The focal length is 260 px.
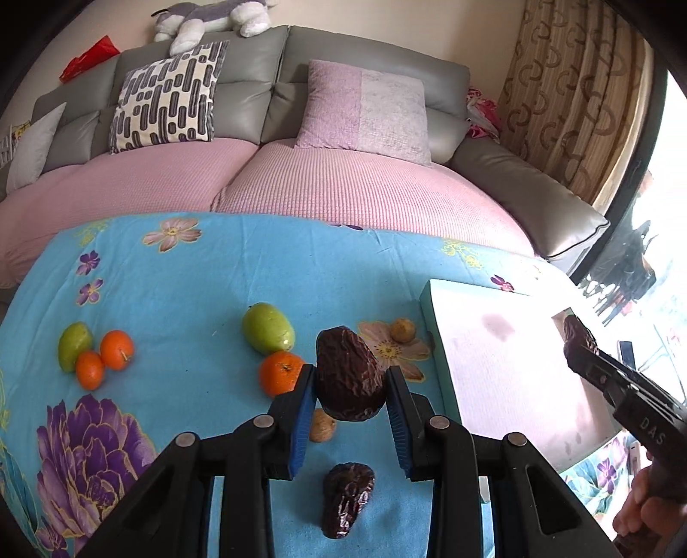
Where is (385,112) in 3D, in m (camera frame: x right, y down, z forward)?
(0.108, -0.554, 0.617)

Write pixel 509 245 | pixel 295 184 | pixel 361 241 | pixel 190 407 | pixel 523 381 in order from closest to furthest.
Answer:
pixel 190 407 → pixel 523 381 → pixel 361 241 → pixel 295 184 → pixel 509 245

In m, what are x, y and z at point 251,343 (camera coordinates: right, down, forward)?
(-0.081, 0.034, 0.210)

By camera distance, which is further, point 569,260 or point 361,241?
point 569,260

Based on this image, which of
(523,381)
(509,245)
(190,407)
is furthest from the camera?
(509,245)

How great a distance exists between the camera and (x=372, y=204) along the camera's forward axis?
1.494 ft

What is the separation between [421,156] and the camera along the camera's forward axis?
2.232 feet

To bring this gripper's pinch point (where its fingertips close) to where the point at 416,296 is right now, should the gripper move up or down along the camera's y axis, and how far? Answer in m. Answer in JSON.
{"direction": "up", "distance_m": 0.042}

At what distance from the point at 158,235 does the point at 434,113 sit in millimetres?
1019

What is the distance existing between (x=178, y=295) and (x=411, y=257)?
0.299 m

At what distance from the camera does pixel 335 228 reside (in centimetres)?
37.1

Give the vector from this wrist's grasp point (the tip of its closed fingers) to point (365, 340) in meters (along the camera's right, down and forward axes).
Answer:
(0.017, 0.002, 0.123)

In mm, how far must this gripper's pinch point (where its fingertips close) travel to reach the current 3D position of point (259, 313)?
111

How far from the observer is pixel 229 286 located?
0.259m

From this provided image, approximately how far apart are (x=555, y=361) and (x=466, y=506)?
35.4 cm

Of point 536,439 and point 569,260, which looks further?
point 569,260

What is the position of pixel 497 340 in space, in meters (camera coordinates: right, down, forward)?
(0.182, 0.046, 0.282)

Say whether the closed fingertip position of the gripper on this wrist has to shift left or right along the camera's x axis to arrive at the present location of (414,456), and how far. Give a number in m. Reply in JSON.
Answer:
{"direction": "right", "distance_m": 0.020}

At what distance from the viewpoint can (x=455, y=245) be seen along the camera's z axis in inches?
16.28

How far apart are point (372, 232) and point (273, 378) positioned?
0.901ft

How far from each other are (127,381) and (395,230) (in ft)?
1.439

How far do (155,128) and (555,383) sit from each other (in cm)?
106.7

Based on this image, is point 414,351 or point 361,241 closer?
point 414,351

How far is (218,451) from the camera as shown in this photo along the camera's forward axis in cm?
6.6

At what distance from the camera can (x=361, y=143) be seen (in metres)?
0.636

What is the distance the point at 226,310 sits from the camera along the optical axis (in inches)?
9.42

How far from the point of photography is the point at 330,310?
26.9 centimetres
